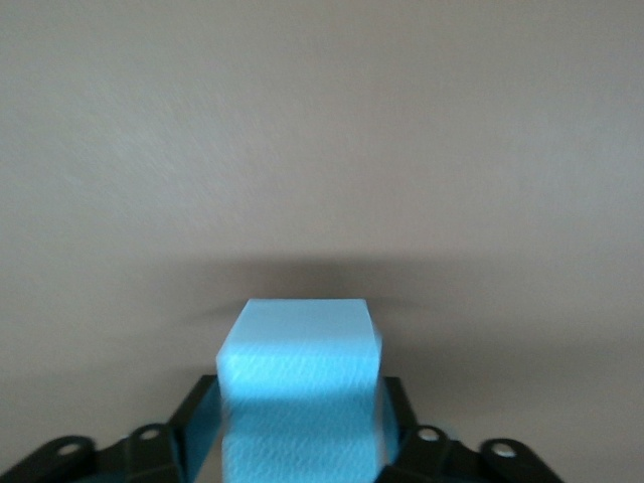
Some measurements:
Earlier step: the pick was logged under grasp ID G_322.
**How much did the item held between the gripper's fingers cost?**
The photo can't show what it cost, so I can't tell.

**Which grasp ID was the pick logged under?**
G_322

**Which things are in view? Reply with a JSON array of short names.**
["light blue block", "black gripper fingers", "plain greyish surface"]

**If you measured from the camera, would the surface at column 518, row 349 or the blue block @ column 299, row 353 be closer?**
blue block @ column 299, row 353

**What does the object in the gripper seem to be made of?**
It seems to be made of foam or a similar material with a textured surface.

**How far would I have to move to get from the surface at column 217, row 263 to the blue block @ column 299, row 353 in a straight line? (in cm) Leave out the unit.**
8.3

